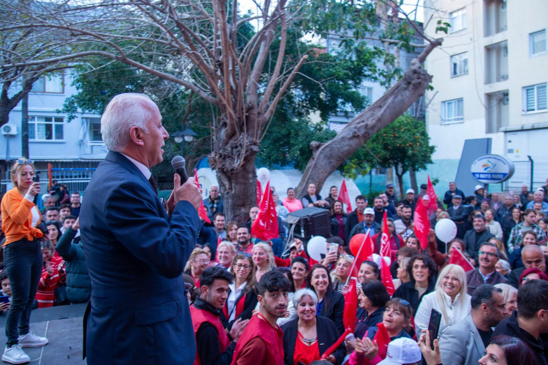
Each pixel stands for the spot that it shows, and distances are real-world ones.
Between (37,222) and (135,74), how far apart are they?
11.0m

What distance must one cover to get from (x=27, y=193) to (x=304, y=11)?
747cm

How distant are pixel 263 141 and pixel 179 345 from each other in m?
15.1

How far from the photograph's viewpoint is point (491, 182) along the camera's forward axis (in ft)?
44.3

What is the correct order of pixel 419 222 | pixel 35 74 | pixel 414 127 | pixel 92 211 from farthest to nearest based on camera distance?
pixel 414 127 → pixel 35 74 → pixel 419 222 → pixel 92 211

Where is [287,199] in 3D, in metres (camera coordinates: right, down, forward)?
(0.29, 0.36, 9.48)

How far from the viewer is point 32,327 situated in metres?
4.87

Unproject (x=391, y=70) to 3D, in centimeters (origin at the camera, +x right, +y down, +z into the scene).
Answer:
(299, -285, 1158)

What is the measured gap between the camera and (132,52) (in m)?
9.76

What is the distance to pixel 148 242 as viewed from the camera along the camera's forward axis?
170 centimetres

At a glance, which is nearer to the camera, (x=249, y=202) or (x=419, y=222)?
(x=419, y=222)

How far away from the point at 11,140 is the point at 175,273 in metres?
27.4

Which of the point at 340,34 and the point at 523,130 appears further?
the point at 523,130

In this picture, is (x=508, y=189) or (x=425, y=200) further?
(x=508, y=189)

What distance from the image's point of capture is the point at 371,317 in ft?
12.8

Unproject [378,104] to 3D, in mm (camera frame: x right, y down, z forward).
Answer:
(2406, -1802, 10545)

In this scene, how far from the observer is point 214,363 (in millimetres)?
2971

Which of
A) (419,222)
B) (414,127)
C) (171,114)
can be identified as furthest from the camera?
(414,127)

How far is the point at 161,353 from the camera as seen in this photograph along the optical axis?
5.90 feet

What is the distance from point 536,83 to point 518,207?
12613mm

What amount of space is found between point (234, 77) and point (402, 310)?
574cm

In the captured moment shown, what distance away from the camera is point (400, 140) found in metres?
18.8

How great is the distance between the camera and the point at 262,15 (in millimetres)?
8495
